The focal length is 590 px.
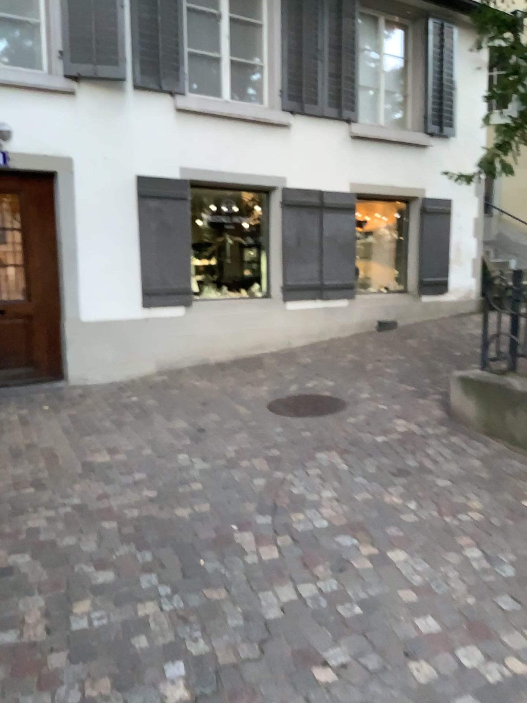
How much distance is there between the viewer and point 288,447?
14.5 ft

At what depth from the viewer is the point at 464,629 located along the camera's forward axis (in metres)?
2.38

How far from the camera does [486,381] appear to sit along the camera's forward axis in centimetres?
447

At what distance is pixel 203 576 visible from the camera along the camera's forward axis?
272cm

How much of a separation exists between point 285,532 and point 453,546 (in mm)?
859

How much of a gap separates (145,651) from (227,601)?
0.44 metres

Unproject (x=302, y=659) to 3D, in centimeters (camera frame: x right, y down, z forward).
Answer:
(15, 117, 219)

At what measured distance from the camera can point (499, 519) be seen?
3311 millimetres

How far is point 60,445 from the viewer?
4562mm

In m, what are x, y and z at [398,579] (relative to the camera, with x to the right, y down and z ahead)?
(0.62, 1.08, 2.72)

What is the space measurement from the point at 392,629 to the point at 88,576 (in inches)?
53.7

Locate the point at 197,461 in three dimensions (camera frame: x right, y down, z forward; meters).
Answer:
(-0.45, 0.82, 4.14)

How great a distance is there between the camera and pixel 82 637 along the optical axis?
89.8 inches

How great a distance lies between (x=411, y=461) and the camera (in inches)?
162

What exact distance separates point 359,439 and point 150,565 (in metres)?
2.19

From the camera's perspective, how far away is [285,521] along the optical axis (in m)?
3.27

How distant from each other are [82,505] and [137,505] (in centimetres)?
32
